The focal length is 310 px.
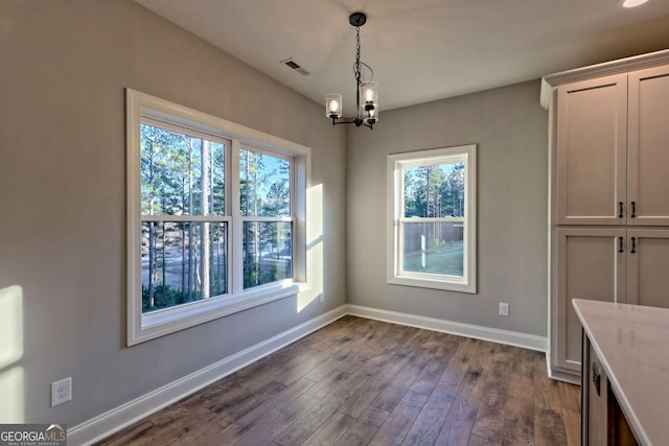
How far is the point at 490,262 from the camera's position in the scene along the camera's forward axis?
132 inches

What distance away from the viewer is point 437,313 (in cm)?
369

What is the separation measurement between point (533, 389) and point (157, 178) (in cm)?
327

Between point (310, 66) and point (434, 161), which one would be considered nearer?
point (310, 66)

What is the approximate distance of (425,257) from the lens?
388cm

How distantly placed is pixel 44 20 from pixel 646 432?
9.32 ft

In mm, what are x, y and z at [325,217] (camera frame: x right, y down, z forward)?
(-111, -65, 3906)

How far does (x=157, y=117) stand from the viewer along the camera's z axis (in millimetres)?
2260

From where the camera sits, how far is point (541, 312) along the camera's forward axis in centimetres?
311

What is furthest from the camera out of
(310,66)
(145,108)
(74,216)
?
(310,66)

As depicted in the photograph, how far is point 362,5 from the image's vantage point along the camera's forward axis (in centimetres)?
205

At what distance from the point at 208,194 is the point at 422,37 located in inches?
83.9

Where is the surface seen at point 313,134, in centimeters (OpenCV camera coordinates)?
(-25, -104, 365)

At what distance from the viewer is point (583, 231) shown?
2.40m

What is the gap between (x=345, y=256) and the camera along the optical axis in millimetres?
4289

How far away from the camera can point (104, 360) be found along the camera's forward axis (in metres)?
1.90

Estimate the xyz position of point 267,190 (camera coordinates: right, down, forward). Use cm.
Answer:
(-70, -34, 326)

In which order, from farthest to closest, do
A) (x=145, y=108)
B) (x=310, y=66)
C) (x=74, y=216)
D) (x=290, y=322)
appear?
1. (x=290, y=322)
2. (x=310, y=66)
3. (x=145, y=108)
4. (x=74, y=216)

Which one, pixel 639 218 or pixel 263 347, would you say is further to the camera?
pixel 263 347

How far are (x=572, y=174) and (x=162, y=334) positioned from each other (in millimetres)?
3259

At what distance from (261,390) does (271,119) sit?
7.87 feet

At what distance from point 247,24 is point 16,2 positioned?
48.3 inches

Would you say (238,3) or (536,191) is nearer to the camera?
(238,3)
